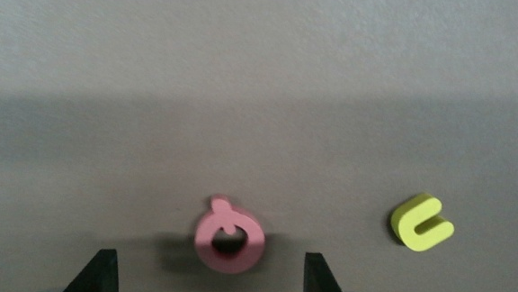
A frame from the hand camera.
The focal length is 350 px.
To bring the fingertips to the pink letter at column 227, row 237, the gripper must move 0.8 cm right, 1.4 cm up and 0.8 cm forward.
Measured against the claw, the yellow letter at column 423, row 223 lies right.
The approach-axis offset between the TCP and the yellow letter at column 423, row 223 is 0.8 cm.
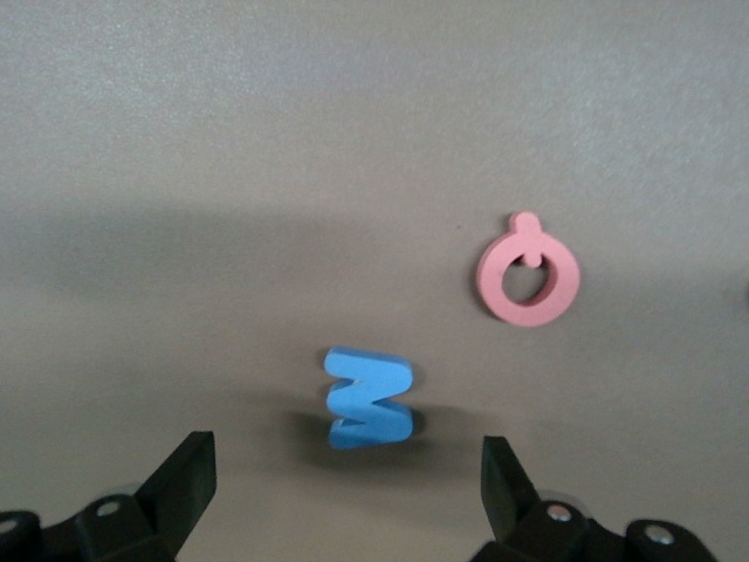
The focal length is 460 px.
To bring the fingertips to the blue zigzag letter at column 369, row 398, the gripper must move 0.7 cm right, 2.1 cm up and 0.3 cm forward.
